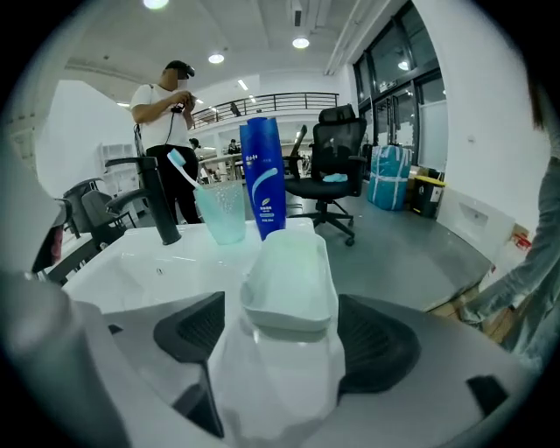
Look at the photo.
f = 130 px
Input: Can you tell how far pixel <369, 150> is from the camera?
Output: Around 283.0 centimetres.
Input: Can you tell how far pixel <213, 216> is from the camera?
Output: Around 18.7 centimetres.
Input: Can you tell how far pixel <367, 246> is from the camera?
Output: Around 94.2 centimetres.
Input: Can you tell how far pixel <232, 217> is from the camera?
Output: Around 19.8 centimetres.
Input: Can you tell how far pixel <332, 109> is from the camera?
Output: Around 90.9 centimetres.
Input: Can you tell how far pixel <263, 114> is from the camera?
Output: Around 381.4 centimetres.
